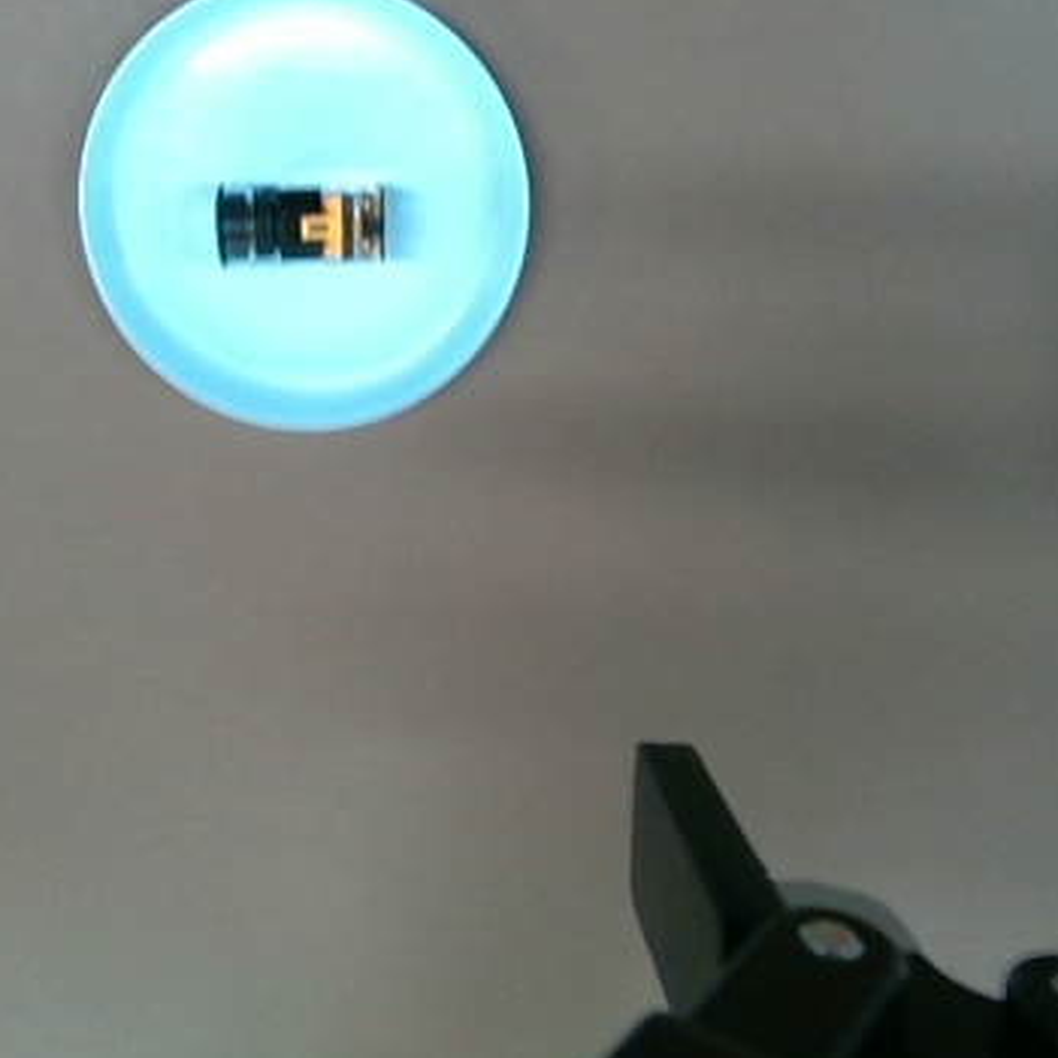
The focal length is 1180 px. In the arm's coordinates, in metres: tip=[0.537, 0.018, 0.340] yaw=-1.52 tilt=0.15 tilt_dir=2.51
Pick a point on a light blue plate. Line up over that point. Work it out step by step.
Light blue plate: pixel (331, 80)
Where the gripper would land: (415, 344)
Gap right in the picture: about -0.032 m
Gap up in the picture: about 0.111 m
Picture right, in the arm's axes = (cos(yaw), sin(yaw)) = (cos(-1.52), sin(-1.52)) = (0.051, -0.999)
Picture up, in the arm's axes = (-sin(yaw), cos(yaw)) = (0.999, 0.051)
Move = gap right * picture right + gap up * picture up = -0.032 * (0.051, -0.999) + 0.111 * (0.999, 0.051) = (0.109, 0.038) m
Goal = tip + move = (0.537, 0.018) + (0.109, 0.038) = (0.646, 0.056) m
Length of the move = sqrt(0.109^2 + 0.038^2) = 0.115 m
Lined up to begin with (within 0.02 m)? 0.115 >= 0.02, so no
